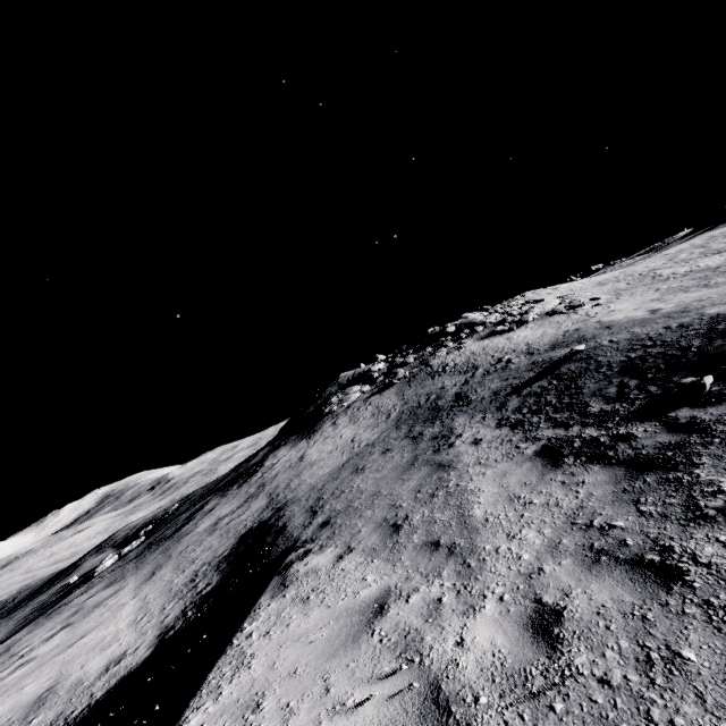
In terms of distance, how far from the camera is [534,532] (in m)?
4.52

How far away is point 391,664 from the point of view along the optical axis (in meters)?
3.25

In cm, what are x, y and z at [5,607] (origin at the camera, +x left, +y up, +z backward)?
(7277, -4971, -7381)

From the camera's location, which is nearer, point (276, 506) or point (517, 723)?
point (517, 723)

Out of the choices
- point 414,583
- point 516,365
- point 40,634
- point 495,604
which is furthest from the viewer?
point 516,365

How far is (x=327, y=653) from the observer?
3.72m

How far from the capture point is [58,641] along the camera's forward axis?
30.4ft

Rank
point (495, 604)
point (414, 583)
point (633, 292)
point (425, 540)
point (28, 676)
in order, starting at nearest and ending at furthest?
1. point (495, 604)
2. point (414, 583)
3. point (425, 540)
4. point (28, 676)
5. point (633, 292)

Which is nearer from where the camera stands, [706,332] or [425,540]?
[425,540]

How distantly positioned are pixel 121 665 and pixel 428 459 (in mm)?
7926

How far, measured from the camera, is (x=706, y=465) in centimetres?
421

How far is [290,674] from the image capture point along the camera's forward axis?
11.8 feet

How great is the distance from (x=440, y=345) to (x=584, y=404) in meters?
15.9

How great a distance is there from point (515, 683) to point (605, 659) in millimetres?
655

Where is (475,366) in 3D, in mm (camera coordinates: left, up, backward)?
(-5369, -189, -17266)

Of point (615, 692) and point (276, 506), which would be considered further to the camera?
point (276, 506)

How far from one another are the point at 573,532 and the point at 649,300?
15.9m

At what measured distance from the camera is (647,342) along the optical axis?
9.79 metres

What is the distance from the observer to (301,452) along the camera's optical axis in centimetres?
1775

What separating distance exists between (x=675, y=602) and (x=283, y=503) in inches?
453

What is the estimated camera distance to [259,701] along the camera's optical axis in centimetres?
334

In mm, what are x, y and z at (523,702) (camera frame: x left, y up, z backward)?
(-1112, -2354, -2516)

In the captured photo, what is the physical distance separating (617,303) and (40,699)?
2368 centimetres
